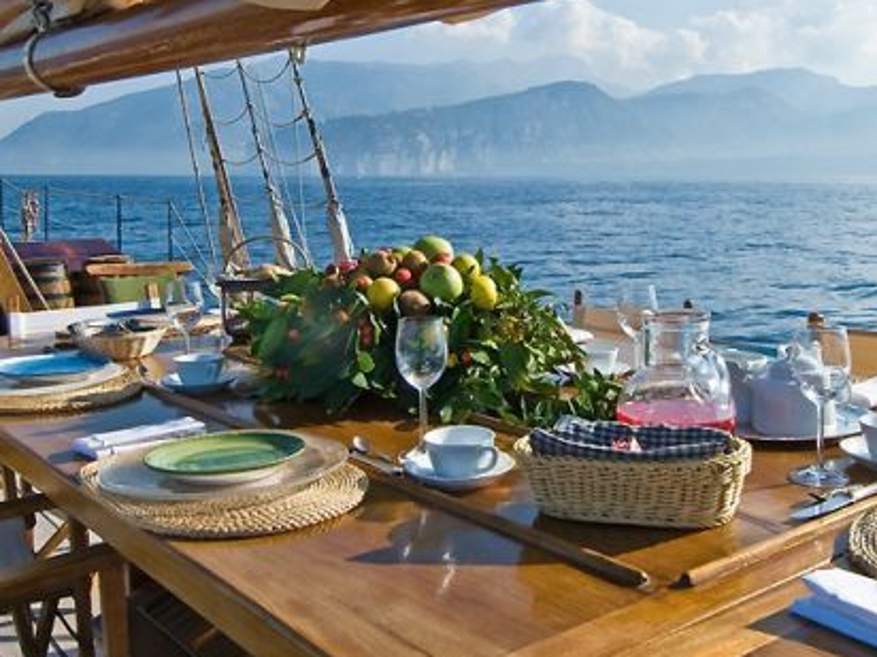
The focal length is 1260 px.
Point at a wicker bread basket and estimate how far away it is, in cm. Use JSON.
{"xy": [639, 487], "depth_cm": 131.8}
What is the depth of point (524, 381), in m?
1.80
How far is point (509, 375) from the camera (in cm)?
180.0
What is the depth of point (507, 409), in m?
1.81
